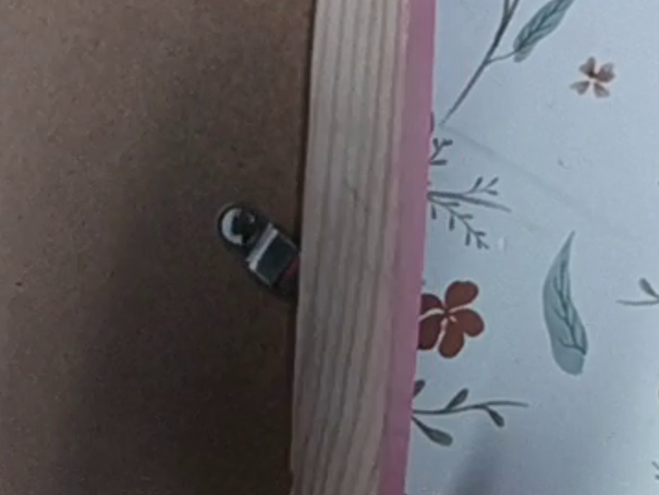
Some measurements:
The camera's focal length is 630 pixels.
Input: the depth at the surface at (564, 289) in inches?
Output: 5.4 inches
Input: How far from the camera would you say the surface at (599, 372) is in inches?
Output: 5.3 inches
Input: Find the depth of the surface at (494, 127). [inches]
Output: 5.8 inches
